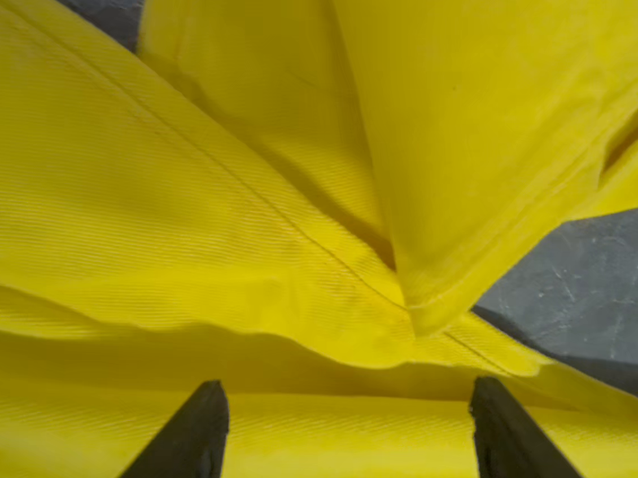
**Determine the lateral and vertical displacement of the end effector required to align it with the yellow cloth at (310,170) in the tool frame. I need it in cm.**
It's 1.1 cm to the left and 2.8 cm up in the gripper's frame.

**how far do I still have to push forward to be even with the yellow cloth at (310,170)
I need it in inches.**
2.7 in.

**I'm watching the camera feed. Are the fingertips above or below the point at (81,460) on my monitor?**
The fingertips appear above the point at (81,460) in the picture.

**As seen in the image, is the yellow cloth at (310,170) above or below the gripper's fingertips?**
The yellow cloth at (310,170) appears above the gripper's fingertips in the image.

